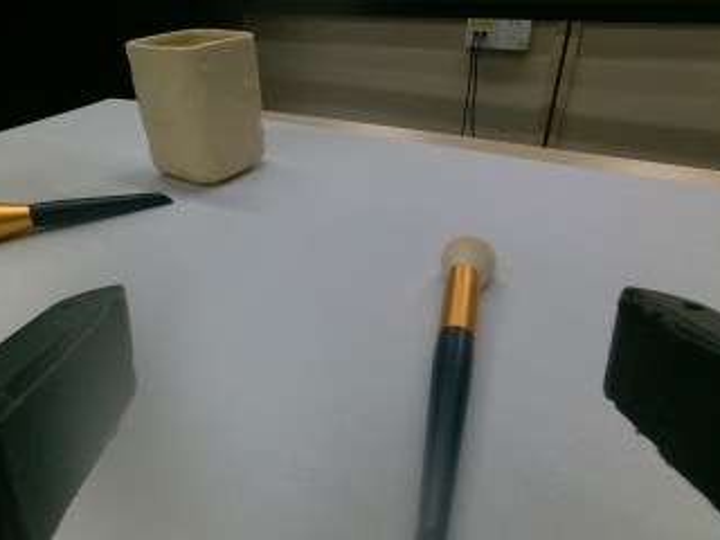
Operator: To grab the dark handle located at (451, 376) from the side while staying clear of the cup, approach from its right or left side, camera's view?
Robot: right
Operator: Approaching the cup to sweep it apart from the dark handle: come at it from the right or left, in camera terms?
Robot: right
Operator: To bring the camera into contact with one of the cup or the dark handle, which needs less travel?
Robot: the dark handle
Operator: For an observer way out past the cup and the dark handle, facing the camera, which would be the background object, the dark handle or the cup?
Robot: the dark handle
